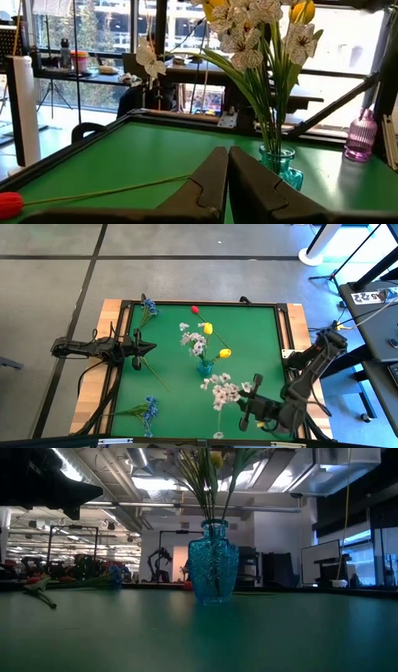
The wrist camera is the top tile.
Guess how far the small purple vase located at (361,133) is from the lens.
A) 0.63 metres B) 1.12 metres
A)
What depth does the camera see the surface at (110,57) at?
A) 6.86 metres B) 26.09 metres C) 13.38 metres D) 3.52 metres
D)
Checking: how far is the surface at (64,76) from my camera right now?
A) 2.07 metres B) 4.15 metres C) 2.93 metres D) 5.88 metres
A)
Is the distance from the camera to the surface at (332,145) greater than the distance to the surface at (74,93)?
A) Yes B) No
B)
